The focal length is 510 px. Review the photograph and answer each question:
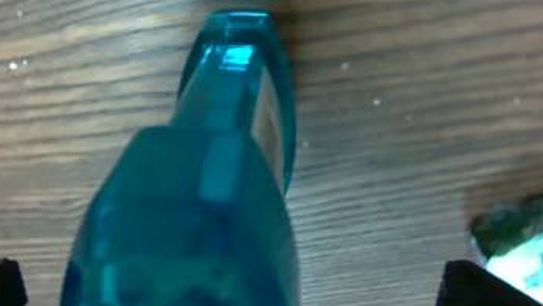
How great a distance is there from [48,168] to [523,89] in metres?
0.191

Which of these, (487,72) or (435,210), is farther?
(435,210)

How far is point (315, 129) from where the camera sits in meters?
0.200

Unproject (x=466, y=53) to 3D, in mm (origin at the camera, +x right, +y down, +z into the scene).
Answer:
(70, -36, 185)

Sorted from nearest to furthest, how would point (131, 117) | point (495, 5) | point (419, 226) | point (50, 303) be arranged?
point (495, 5) → point (131, 117) → point (419, 226) → point (50, 303)

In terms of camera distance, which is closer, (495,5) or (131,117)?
(495,5)

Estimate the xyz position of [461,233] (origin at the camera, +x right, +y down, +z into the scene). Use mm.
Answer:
(78, 33, 221)

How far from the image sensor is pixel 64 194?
21.6 cm

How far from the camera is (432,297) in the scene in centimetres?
23.7

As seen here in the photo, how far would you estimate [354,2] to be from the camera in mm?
177

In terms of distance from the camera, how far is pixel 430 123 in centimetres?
19.8

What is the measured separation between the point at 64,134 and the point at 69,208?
0.037 m

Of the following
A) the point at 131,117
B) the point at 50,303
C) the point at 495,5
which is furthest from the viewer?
the point at 50,303

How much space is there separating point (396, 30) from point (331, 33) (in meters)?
0.023

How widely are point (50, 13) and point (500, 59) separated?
0.546 feet

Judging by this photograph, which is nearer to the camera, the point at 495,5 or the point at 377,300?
the point at 495,5

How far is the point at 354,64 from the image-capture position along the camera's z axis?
18.8 centimetres

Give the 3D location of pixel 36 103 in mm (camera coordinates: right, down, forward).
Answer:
(-96, -20, 197)

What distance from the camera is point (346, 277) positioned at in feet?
0.764

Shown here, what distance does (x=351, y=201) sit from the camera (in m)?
0.215

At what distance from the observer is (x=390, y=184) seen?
0.211m

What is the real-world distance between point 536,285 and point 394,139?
7.2 centimetres

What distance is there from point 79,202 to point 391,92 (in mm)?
139
